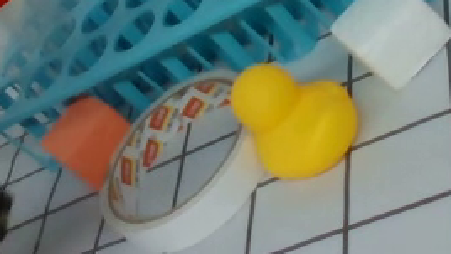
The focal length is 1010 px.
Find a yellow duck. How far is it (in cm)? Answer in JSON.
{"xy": [303, 127], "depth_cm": 38.7}
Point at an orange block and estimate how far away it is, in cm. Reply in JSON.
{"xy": [91, 128], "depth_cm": 47.0}
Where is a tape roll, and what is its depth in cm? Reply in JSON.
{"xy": [192, 221], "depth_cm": 41.0}
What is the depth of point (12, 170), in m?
0.556
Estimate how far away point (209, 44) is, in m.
0.462
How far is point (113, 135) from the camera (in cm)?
47.2
